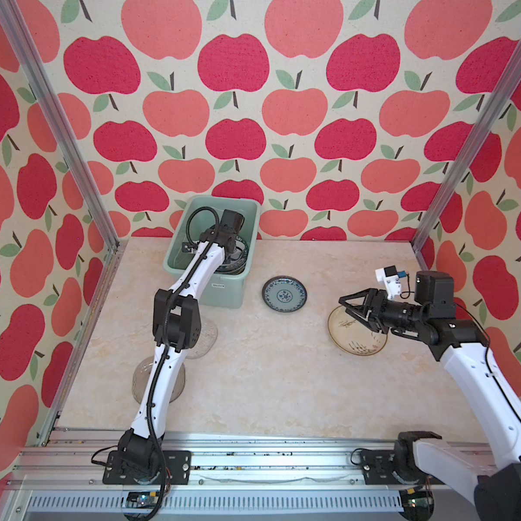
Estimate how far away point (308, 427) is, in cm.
81.7
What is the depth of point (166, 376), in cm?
67.6
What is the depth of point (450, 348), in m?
0.528
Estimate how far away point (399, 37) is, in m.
0.782
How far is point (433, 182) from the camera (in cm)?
106.8
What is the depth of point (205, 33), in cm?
77.9
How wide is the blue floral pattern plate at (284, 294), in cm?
15.9
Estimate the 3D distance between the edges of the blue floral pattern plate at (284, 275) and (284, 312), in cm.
13.9
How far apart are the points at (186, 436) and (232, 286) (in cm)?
46.8
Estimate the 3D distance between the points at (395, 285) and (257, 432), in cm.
49.4
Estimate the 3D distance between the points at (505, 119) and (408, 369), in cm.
72.4
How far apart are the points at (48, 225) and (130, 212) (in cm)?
31.9
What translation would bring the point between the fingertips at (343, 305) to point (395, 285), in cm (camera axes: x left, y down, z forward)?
-10.4, -4.8, -4.1
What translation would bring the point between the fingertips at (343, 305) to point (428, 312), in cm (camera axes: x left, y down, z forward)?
-11.0, -0.3, -16.1
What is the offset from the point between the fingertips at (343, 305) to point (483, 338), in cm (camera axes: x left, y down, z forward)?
-16.6, 3.3, -22.4
